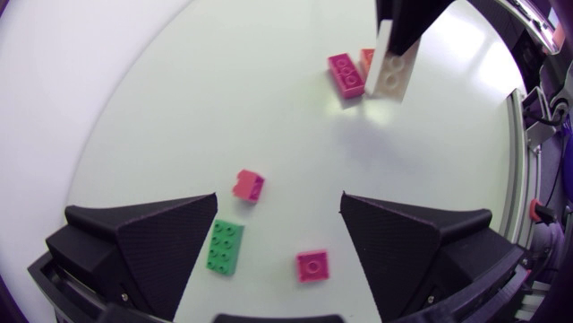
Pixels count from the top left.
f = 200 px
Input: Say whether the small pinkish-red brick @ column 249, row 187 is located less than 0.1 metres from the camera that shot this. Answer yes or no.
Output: No.
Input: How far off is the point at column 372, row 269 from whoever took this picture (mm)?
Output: 71 millimetres.
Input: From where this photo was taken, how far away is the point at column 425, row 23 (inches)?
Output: 3.7 inches.
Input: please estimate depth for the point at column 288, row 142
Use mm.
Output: 253 millimetres.
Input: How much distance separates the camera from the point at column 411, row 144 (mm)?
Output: 215 millimetres.
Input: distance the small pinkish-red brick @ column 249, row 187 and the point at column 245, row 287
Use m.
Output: 0.127 metres.
